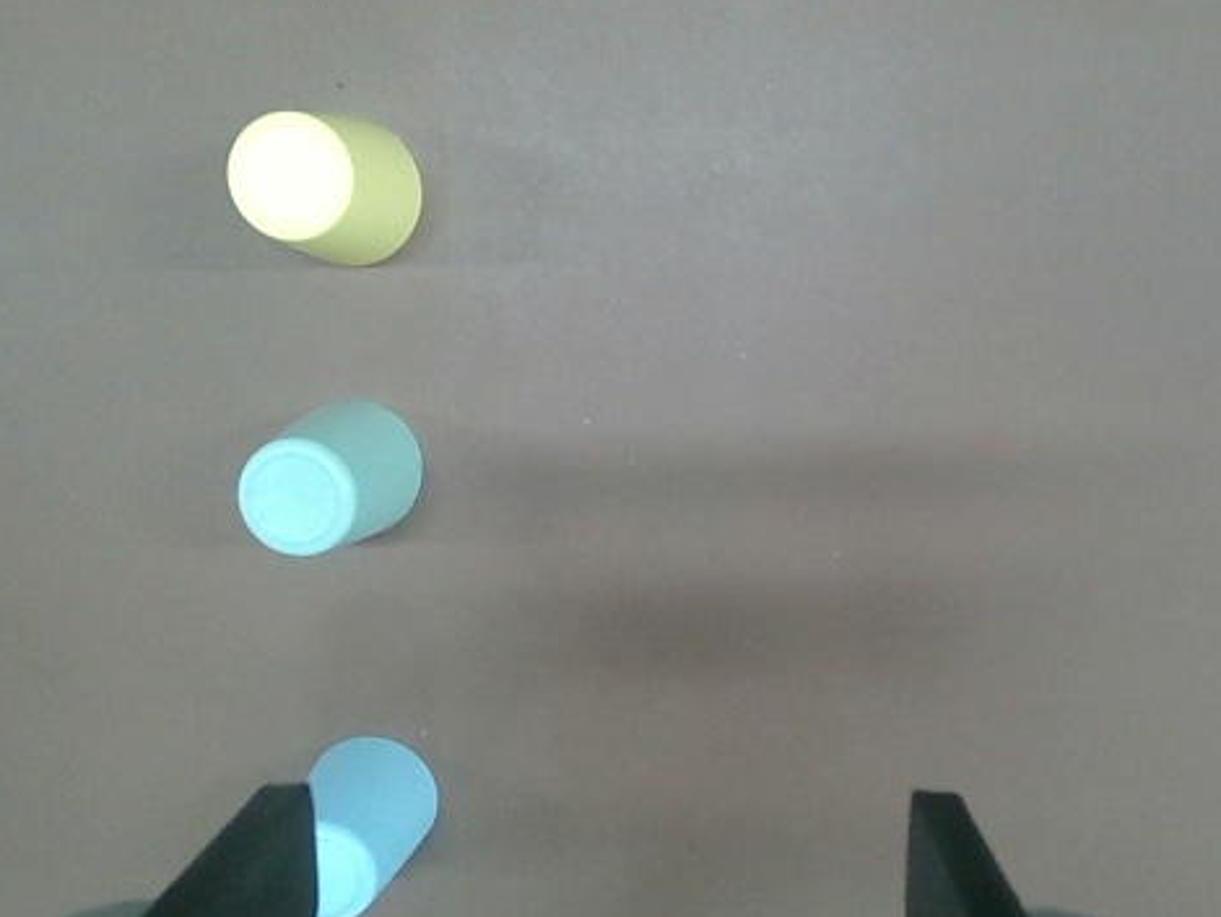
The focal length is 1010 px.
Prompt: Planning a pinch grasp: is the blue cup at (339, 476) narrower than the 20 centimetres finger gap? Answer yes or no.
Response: Yes

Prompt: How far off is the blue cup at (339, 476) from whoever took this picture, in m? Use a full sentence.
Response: The distance between the lens and the blue cup at (339, 476) is 0.465 metres.

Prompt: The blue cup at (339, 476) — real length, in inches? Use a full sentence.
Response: The true length of the blue cup at (339, 476), not its pixel size, is 3.8 inches.

